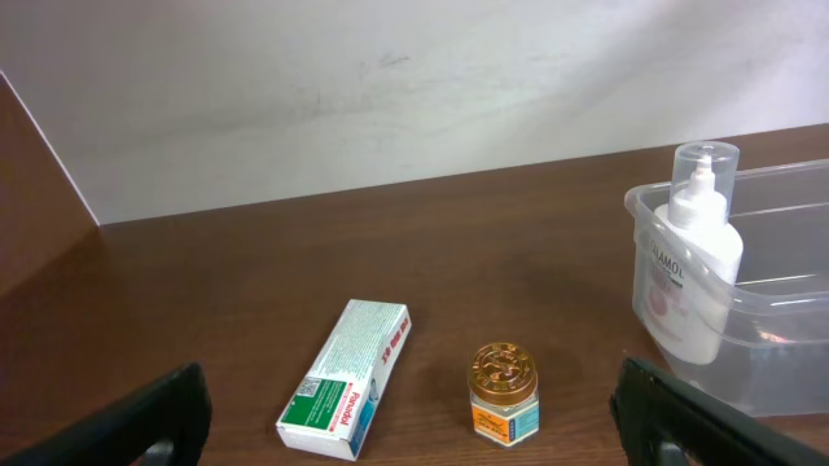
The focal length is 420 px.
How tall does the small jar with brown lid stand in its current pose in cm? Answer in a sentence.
It stands 5 centimeters high.

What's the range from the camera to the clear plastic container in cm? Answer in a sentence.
The clear plastic container sits about 22 centimeters away.

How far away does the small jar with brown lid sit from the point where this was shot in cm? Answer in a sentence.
The depth is 24 centimeters.

